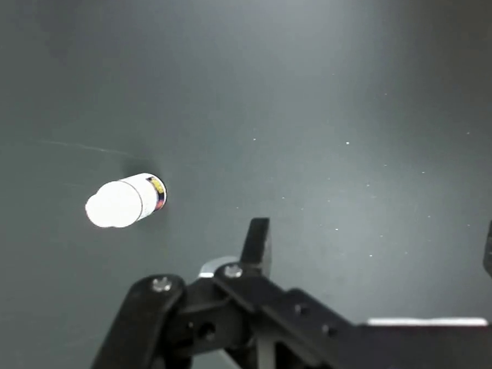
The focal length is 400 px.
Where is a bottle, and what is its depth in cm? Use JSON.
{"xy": [125, 199], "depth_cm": 48.2}
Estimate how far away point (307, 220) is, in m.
0.541
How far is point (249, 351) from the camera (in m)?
0.111
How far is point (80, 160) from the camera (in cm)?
56.7
